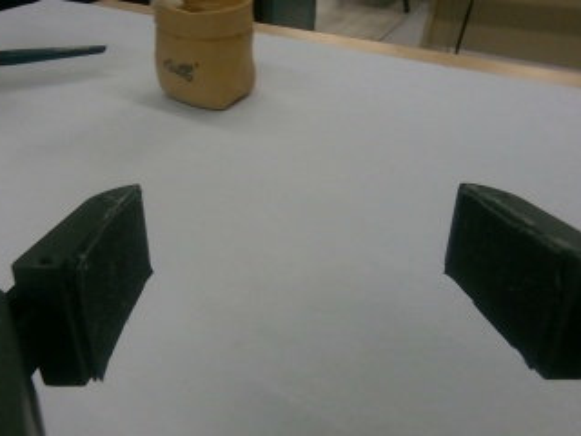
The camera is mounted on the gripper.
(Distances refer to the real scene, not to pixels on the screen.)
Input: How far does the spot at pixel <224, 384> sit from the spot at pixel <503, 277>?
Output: 0.11 m
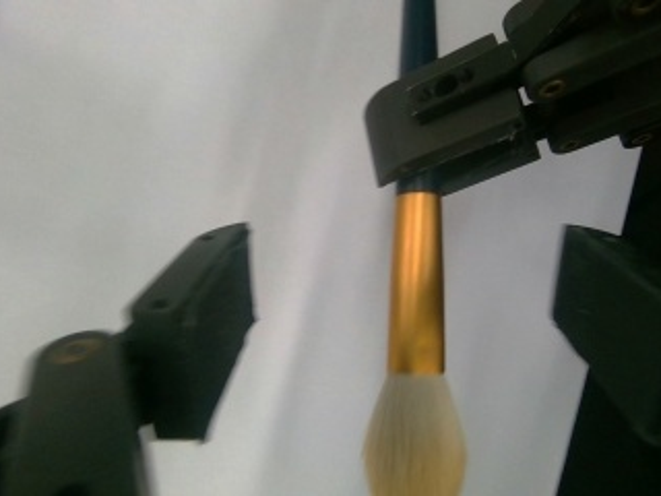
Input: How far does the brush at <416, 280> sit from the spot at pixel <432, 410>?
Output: 0.03 m
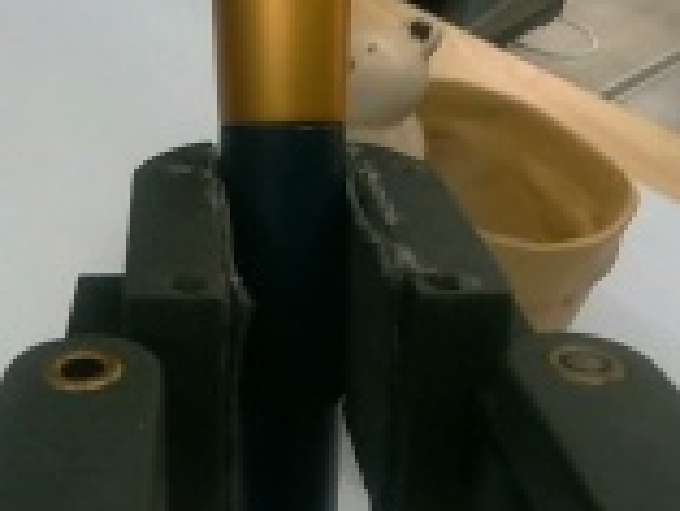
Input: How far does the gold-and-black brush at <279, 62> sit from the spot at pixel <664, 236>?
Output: 0.32 m
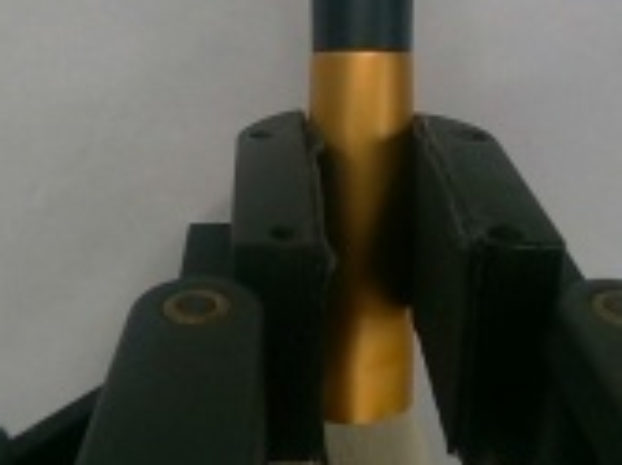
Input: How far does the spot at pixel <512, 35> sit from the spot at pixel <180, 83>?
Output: 0.05 m
